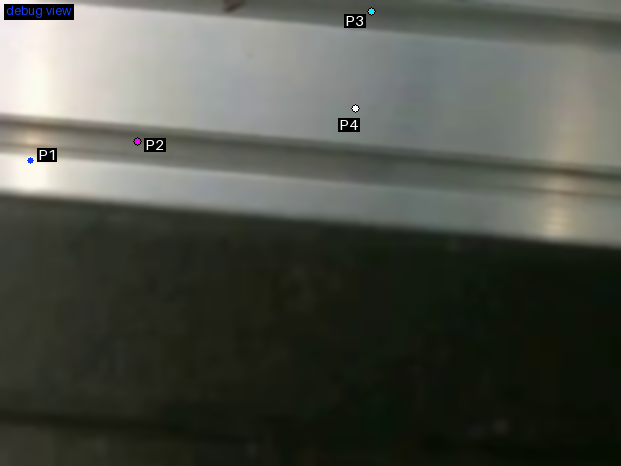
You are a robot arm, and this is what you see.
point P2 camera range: 208 mm
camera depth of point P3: 218 mm
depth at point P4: 211 mm
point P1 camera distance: 205 mm
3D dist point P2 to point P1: 28 mm
